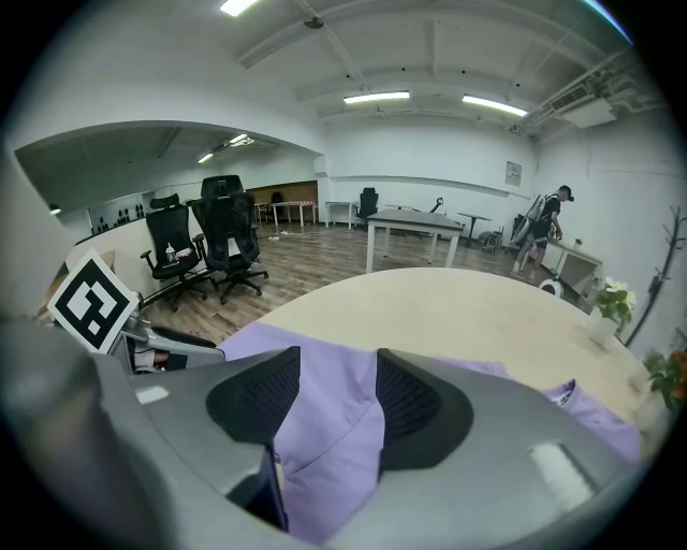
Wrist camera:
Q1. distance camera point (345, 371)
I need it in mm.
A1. 167 millimeters.

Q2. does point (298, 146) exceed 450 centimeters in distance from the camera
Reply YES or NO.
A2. NO.

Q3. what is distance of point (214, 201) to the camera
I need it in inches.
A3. 40.5 inches.

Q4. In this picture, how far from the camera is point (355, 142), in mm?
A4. 3727 millimeters.

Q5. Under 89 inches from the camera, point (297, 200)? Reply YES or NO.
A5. NO.

